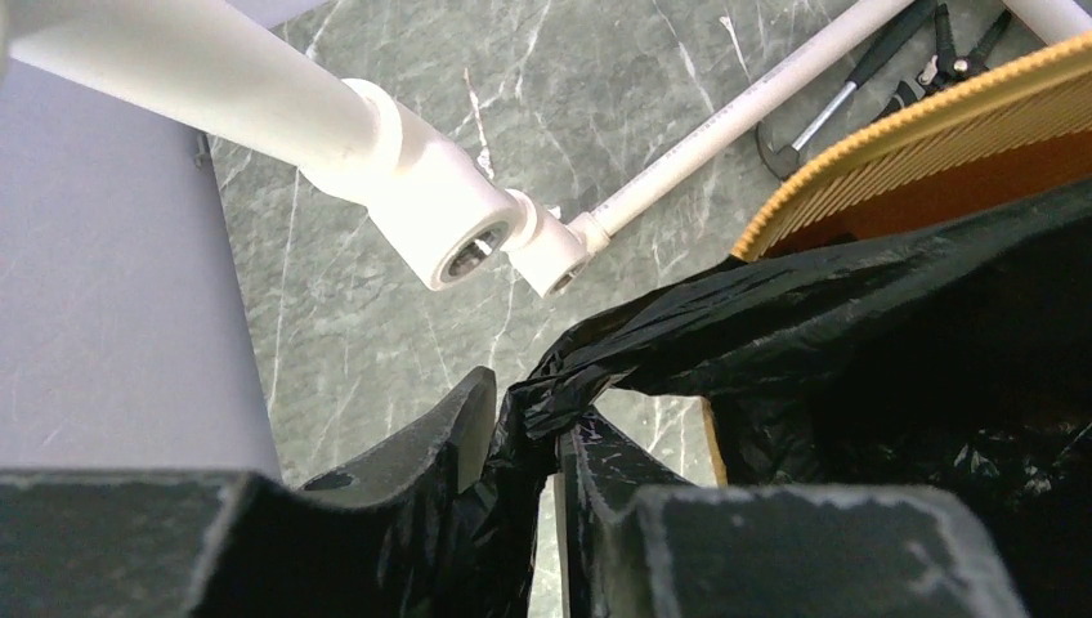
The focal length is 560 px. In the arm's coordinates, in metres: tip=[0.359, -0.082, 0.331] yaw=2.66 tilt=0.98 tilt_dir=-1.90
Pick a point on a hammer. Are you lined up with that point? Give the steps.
Hammer: pixel (783, 160)
Going straight down, the gripper lands at: (619, 364)
Gap right in the image ≈ 0.126 m
Gap up in the image ≈ 0.157 m
Image right, in the arm's axes = (cos(yaw), sin(yaw)) = (cos(2.66), sin(2.66)) = (-0.886, 0.463)
Image up, in the arm's axes = (-sin(yaw), cos(yaw)) = (-0.463, -0.886)
Move = gap right × image right + gap up × image up = 0.126 × (-0.886, 0.463) + 0.157 × (-0.463, -0.886) = (-0.184, -0.081) m
New position = tip + move = (0.359, -0.082) + (-0.184, -0.081) = (0.175, -0.163) m
Length of the move = √((-0.184)² + (-0.081)²) = 0.201 m
Lined up (within 0.02 m)? 0.201 ≥ 0.02, so no
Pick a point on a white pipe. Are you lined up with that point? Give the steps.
White pipe: pixel (809, 54)
Going straight down, the gripper lands at: (619, 364)
Gap right in the image ≈ 0.143 m
Gap up in the image ≈ 0.232 m
Image right, in the arm's axes = (cos(yaw), sin(yaw)) = (cos(2.66), sin(2.66)) = (-0.886, 0.463)
Image up, in the arm's axes = (-sin(yaw), cos(yaw)) = (-0.463, -0.886)
Move = gap right × image right + gap up × image up = 0.143 × (-0.886, 0.463) + 0.232 × (-0.463, -0.886) = (-0.234, -0.139) m
New position = tip + move = (0.359, -0.082) + (-0.234, -0.139) = (0.125, -0.221) m
Length of the move = √((-0.234)² + (-0.139)²) = 0.272 m
Lined up (within 0.02 m)? 0.272 ≥ 0.02, so no
